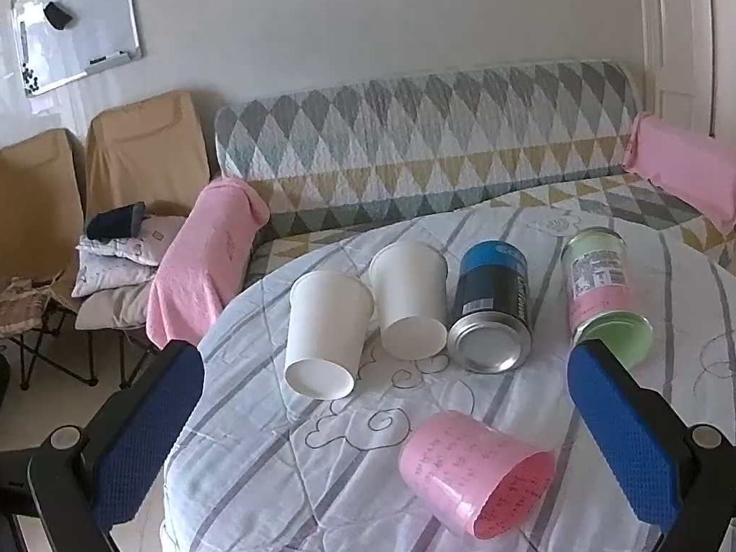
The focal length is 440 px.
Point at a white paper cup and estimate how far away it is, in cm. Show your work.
Location: (330, 308)
Endpoints: (288, 332), (364, 338)
Apparent size = sqrt((364 - 288)^2 + (338 - 332)^2) = 76 px
Real size ≈ 5.7 cm
Distance from the camera = focal length * real size / apparent size = 440 * 5.7 / 76 = 33.0 cm
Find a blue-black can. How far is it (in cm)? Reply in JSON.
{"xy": [490, 337], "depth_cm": 30.0}
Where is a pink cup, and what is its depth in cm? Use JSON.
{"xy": [482, 479], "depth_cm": 17.9}
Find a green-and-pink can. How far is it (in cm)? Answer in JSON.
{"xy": [601, 292], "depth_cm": 28.9}
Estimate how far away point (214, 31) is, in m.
1.36
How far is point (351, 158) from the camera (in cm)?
138.8
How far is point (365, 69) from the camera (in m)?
1.49
